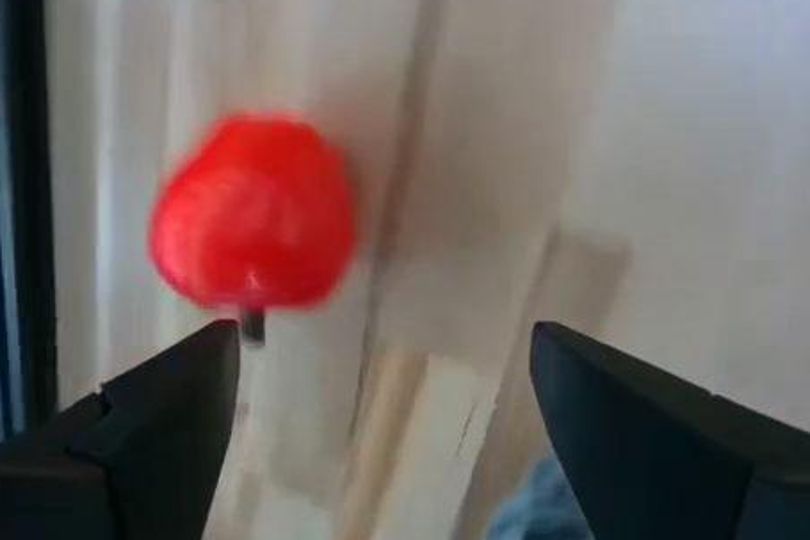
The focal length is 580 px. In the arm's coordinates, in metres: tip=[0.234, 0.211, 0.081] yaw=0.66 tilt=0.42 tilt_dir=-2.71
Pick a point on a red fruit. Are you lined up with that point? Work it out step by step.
Red fruit: at (251, 218)
Going straight down, the gripper lands at: (468, 249)
Gap right in the picture ≈ -0.048 m
Gap up in the picture ≈ 0.015 m
Picture right, in the arm's axes = (cos(yaw), sin(yaw)) = (cos(0.66), sin(0.66)) = (0.790, 0.613)
Picture up, in the arm's axes = (-sin(yaw), cos(yaw)) = (-0.613, 0.790)
Move = gap right · picture right + gap up · picture up = -0.048 · (0.790, 0.613) + 0.015 · (-0.613, 0.790) = (-0.047, -0.018) m
Goal = tip + move = (0.234, 0.211) + (-0.047, -0.018) = (0.187, 0.193) m
Length of the move = √((-0.047)² + (-0.018)²) = 0.050 m
Lined up (within 0.02 m)? 0.050 ≥ 0.02, so no
